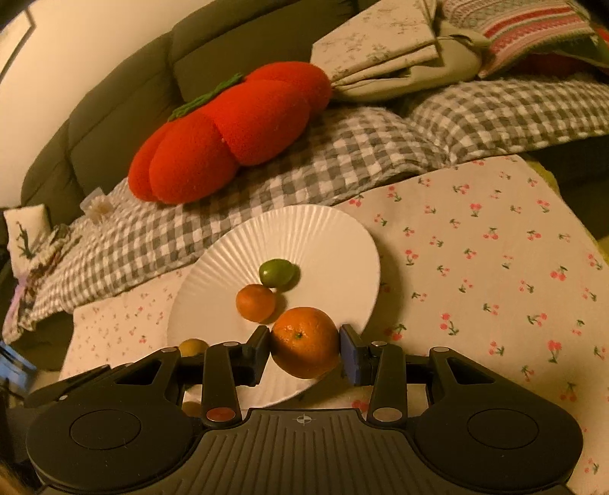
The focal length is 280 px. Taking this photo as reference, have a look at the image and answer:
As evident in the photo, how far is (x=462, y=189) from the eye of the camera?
261 millimetres

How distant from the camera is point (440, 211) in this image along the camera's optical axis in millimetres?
265

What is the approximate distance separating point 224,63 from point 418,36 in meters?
0.571

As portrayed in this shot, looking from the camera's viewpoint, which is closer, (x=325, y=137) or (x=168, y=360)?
(x=168, y=360)

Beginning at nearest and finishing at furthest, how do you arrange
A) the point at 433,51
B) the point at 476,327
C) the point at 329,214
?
the point at 476,327, the point at 329,214, the point at 433,51

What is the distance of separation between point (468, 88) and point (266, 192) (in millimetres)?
353

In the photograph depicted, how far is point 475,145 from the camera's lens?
0.894 ft

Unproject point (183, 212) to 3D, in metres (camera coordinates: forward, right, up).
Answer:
(0.387, -0.180, 0.075)

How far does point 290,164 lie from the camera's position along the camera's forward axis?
358 mm

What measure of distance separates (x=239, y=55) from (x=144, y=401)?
85.6 cm

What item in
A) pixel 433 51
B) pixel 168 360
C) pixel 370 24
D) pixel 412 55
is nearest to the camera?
pixel 168 360

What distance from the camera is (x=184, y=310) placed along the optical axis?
0.277 m

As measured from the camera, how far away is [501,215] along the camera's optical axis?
0.227 m

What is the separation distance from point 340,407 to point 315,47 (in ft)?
2.335

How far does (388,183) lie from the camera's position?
0.303 m

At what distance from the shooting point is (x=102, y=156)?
787 millimetres

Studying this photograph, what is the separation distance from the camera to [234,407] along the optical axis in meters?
0.060

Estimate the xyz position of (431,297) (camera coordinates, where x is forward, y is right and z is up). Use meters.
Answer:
(0.216, 0.103, -0.028)

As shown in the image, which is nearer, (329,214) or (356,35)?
(329,214)

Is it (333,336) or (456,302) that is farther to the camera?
(456,302)

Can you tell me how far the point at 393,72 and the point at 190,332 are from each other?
0.484 meters

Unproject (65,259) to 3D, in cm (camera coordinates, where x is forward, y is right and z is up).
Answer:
(58.5, -67.1, 1.0)

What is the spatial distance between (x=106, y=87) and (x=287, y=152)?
36.00 inches
